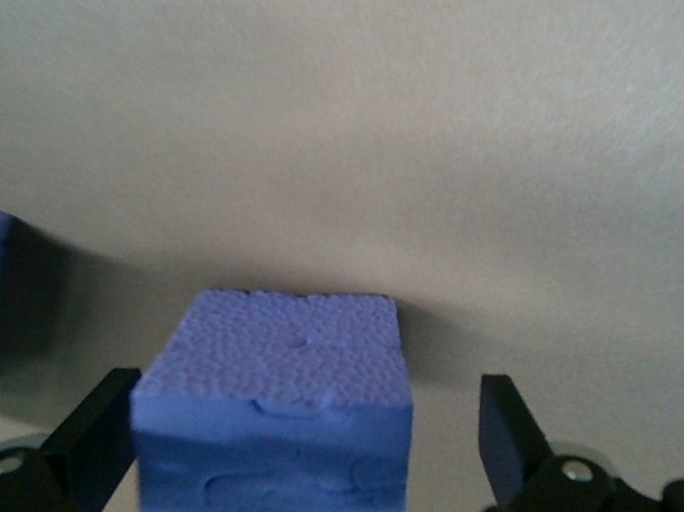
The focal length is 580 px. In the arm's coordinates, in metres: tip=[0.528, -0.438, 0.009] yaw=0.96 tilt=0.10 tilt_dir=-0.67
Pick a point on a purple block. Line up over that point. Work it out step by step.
Purple block: pixel (273, 419)
Going straight down, the gripper lands at: (312, 403)
Gap right in the picture ≈ -0.003 m
Gap up in the picture ≈ 0.026 m (measured parallel to the ground, though from here the point appears below the landing spot)
Picture right, in the arm's axes = (cos(yaw), sin(yaw)) = (cos(0.96), sin(0.96)) = (0.574, 0.819)
Picture up, in the arm's axes = (-sin(yaw), cos(yaw)) = (-0.819, 0.574)
Move = gap right × picture right + gap up × picture up = -0.003 × (0.574, 0.819) + 0.026 × (-0.819, 0.574) = (-0.023, 0.012) m
New position = tip + move = (0.528, -0.438) + (-0.023, 0.012) = (0.505, -0.426) m
Distance to move = √((-0.023)² + 0.012²) = 0.026 m
Already lined up (within 0.02 m)? 0.026 ≥ 0.02, so no
